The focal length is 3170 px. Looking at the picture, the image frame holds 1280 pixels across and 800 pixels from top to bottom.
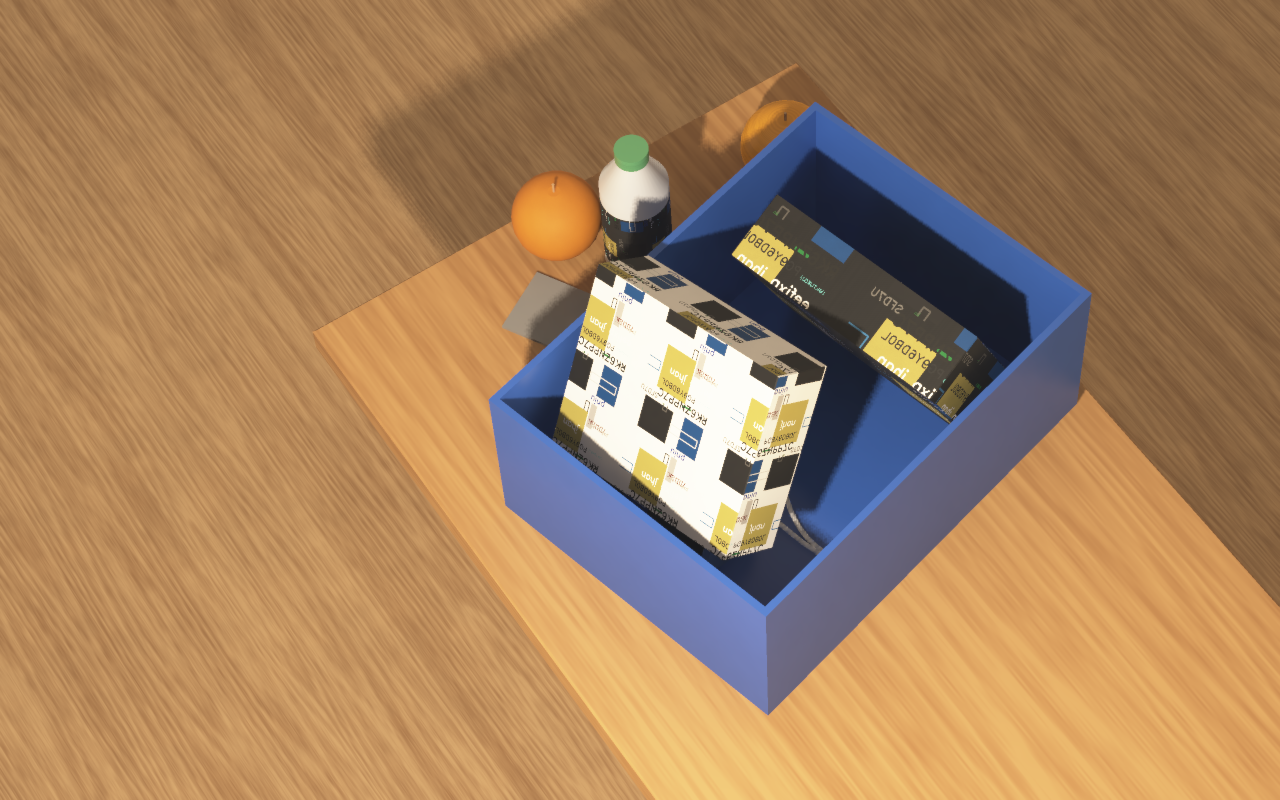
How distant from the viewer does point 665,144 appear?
2.904 meters

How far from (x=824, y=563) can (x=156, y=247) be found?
1448 mm

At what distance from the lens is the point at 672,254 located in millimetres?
2654

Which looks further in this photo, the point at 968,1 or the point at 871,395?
the point at 968,1

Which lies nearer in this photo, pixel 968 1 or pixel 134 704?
pixel 134 704

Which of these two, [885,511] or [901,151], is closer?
[885,511]

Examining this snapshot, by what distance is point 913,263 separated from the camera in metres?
2.764

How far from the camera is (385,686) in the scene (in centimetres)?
338.4

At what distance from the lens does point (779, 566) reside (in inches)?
104.76

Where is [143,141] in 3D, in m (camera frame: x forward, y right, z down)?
(3.787, -0.593, -0.309)

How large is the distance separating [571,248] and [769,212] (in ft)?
0.786

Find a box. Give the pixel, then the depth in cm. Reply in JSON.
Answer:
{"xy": [687, 406], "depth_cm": 251.5}

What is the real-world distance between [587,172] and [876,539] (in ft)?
4.191

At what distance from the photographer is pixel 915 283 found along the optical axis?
2786 millimetres

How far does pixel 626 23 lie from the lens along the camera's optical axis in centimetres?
385.0

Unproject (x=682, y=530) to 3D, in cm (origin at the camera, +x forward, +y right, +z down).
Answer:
(253.8, 3.4, 10.4)

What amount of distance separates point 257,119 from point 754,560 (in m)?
1.346

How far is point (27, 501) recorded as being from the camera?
3.527 metres

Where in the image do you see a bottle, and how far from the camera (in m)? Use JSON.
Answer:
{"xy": [633, 201], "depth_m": 2.726}
